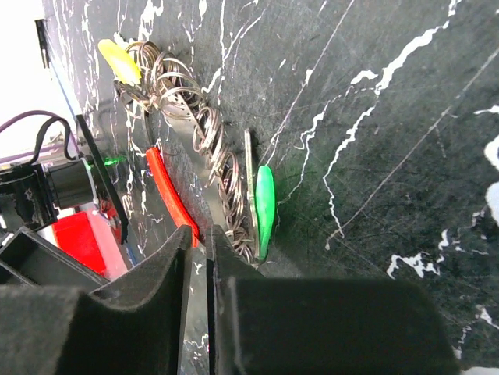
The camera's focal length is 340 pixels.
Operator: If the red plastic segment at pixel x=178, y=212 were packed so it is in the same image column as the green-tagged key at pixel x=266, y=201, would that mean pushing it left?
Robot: No
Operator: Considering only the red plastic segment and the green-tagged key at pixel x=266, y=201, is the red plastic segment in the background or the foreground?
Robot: The background
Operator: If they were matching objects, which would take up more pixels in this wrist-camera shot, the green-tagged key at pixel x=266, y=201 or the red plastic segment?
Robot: The green-tagged key
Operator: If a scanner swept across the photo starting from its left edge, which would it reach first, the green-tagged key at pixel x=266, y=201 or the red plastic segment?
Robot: The red plastic segment
